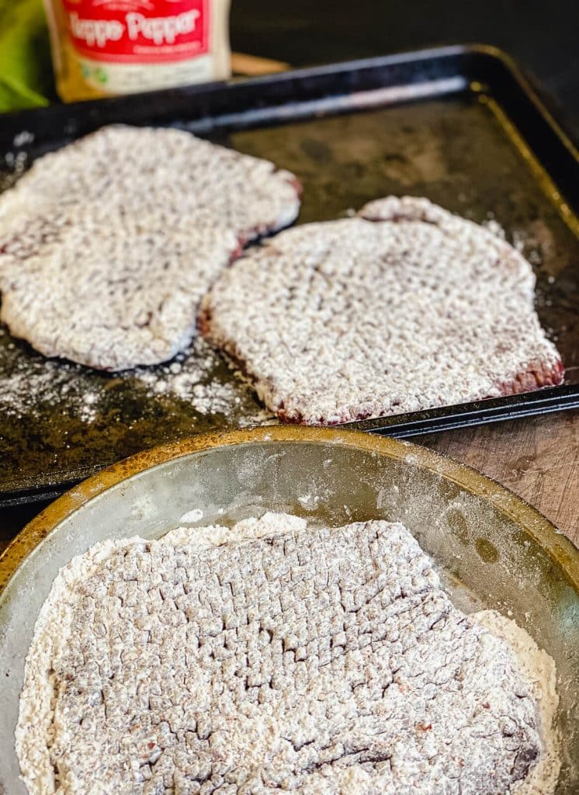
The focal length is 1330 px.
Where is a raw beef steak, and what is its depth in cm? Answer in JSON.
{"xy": [381, 317], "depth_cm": 53.9}
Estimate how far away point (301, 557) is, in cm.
44.0
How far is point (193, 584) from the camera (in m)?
0.434
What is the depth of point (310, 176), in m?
0.623
